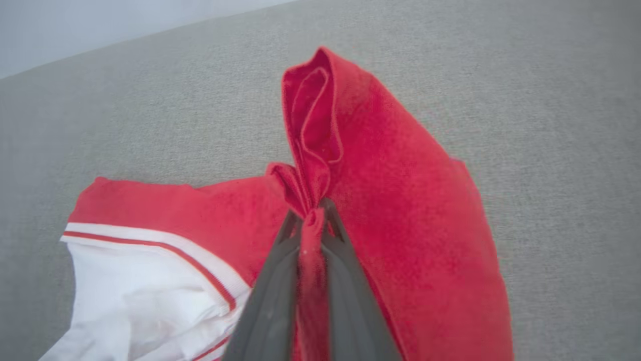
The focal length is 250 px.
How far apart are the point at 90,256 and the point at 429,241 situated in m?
0.24

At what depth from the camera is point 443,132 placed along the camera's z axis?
7.43 inches

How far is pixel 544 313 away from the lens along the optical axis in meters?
0.14

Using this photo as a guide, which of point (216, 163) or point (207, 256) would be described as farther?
point (216, 163)

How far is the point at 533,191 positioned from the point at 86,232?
32.3cm

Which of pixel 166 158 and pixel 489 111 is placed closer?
pixel 489 111

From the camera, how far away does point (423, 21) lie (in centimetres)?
25.0

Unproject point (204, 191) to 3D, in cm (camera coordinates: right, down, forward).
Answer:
(-9.1, -0.4, 19.2)

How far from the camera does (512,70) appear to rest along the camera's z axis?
8.10 inches

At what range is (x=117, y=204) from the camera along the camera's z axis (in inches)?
7.56

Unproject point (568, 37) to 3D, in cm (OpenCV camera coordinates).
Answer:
(23.3, -14.8, 21.7)

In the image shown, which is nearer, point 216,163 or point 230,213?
point 230,213

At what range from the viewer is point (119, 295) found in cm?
16.2

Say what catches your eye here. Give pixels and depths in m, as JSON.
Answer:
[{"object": "white panel", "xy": [135, 296], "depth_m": 0.160}, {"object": "red cloth", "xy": [400, 210], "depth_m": 0.160}]

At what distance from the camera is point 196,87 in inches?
9.99

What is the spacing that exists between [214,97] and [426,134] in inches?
7.87

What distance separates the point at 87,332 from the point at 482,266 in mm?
261

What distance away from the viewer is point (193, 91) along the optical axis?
251 millimetres
